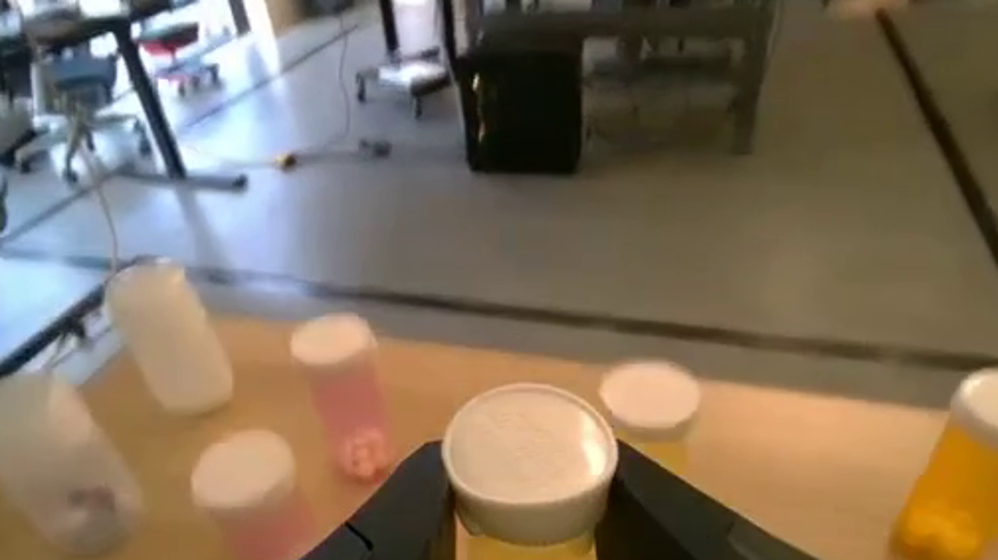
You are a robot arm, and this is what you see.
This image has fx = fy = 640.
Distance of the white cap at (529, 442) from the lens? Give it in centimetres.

It's 9 cm away.

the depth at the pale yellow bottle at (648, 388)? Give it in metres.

Estimated at 0.17 m.

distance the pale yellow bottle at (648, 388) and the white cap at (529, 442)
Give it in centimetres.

I'd say 9 cm.

